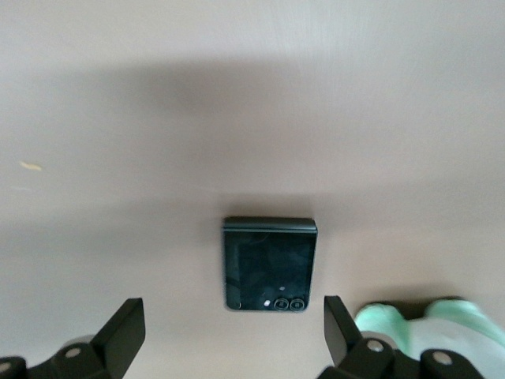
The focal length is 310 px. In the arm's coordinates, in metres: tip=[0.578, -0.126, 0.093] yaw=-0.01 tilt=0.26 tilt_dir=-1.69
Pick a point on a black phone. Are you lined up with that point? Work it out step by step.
Black phone: at (269, 250)
Spot straight below the gripper: (241, 234)
Gap right in the picture: about 0.020 m
Gap up in the picture: about -0.015 m
Picture right, in the arm's axes = (cos(yaw), sin(yaw)) = (cos(-0.01), sin(-0.01)) = (1.000, -0.010)
Picture up, in the arm's axes = (-sin(yaw), cos(yaw)) = (0.010, 1.000)
Move = gap right * picture right + gap up * picture up = 0.020 * (1.000, -0.010) + (-0.015) * (0.010, 1.000) = (0.020, -0.015) m
New position = tip + move = (0.578, -0.126) + (0.020, -0.015) = (0.598, -0.141) m
Distance to move = sqrt(0.020^2 + (-0.015)^2) = 0.025 m
Lined up (within 0.02 m)? 0.025 >= 0.02, so no
